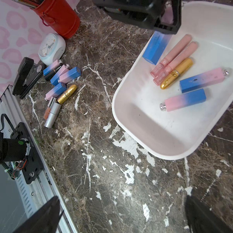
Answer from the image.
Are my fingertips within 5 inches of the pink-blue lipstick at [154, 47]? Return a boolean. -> false
